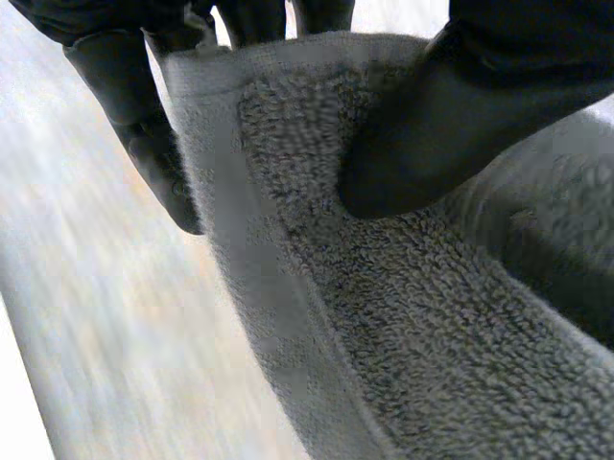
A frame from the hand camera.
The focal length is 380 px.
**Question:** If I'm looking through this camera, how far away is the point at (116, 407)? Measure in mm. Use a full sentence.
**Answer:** The z-distance from the camera to the point at (116, 407) is 506 mm.

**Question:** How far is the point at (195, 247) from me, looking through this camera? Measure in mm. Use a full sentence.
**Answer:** The distance from the camera to the point at (195, 247) comes out to 552 mm.

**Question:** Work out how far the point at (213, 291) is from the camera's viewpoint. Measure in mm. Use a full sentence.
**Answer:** From the viewpoint of this photo, the point at (213, 291) is 544 mm away.

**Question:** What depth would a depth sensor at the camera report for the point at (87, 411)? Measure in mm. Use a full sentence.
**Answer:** The camera is separated from the point at (87, 411) by 502 mm.

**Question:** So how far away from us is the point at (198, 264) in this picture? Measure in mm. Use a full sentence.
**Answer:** Along the camera's viewing axis, the point at (198, 264) is 548 mm out.

